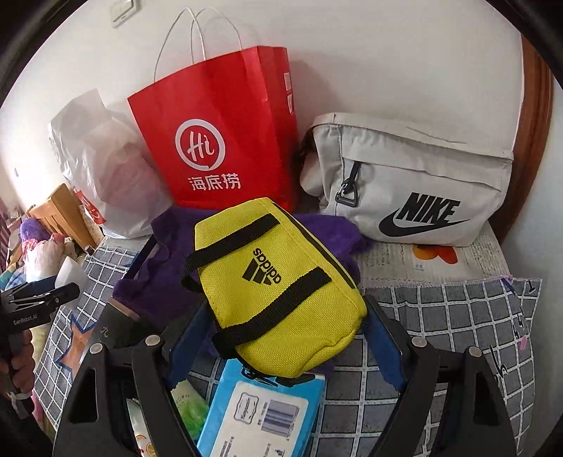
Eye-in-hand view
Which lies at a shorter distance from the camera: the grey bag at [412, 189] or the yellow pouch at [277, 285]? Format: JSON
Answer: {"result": "yellow pouch"}
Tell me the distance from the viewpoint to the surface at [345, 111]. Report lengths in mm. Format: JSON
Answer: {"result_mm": 309}
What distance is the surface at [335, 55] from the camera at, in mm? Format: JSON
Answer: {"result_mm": 241}
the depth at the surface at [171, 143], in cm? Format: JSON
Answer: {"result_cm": 27.5}
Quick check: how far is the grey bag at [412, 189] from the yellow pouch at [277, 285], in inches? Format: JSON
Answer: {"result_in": 9.0}
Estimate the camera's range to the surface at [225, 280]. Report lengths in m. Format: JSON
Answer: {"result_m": 0.110}
